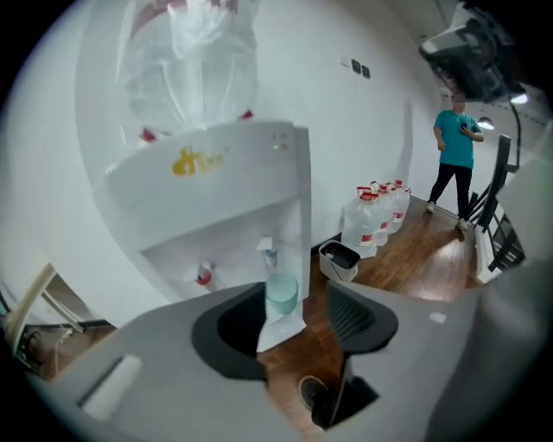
Point (391, 204) is it farther from camera than point (193, 223)? Write 1 for yes and 0 for no.
Answer: 1
Report the depth difference of point (339, 257) with respect to point (258, 142). Measure in millimeters. A rough figure will do.
Answer: 772 mm
Judging from the image, how far is point (339, 257) from point (339, 251)? Measure in millimeters. A rough figure will do.
Answer: 49 mm
